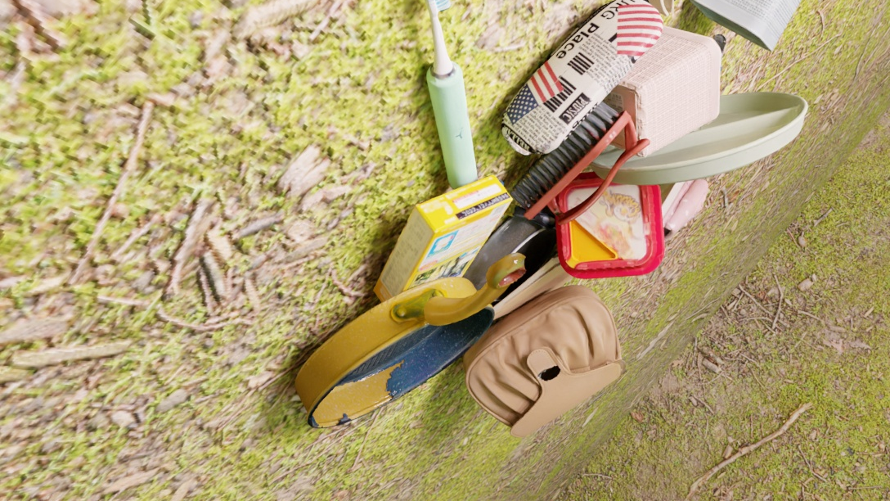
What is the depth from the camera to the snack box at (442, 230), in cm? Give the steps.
Edges: (496, 177), (381, 300)
Actual size parallel to the image plane ≈ 14.9 cm
Apparent size = √((496 - 381)² + (300 - 177)²) = 168 px
Focal length ≈ 750 px
Depth = focal length · actual size / apparent size = 750 · 14.9 / 168 = 66.5 cm
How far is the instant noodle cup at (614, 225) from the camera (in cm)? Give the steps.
Edges: (555, 225), (663, 225)
Actual size parallel to the image plane ≈ 12.1 cm
Apparent size = 663 - 555 = 108 px
Depth = focal length · actual size / apparent size = 750 · 12.1 / 108 = 84.0 cm
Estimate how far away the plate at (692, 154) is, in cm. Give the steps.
Edges: (616, 183), (800, 96)
Actual size parallel to the image plane ≈ 21.2 cm
Apparent size = √((800 - 616)² + (183 - 96)²) = 204 px
Depth = focal length · actual size / apparent size = 750 · 21.2 / 204 = 77.9 cm
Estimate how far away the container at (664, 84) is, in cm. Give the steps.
Edges: (614, 108), (724, 38)
Actual size parallel to the image plane ≈ 12.8 cm
Apparent size = √((724 - 614)² + (108 - 38)²) = 130 px
Depth = focal length · actual size / apparent size = 750 · 12.8 / 130 = 73.8 cm
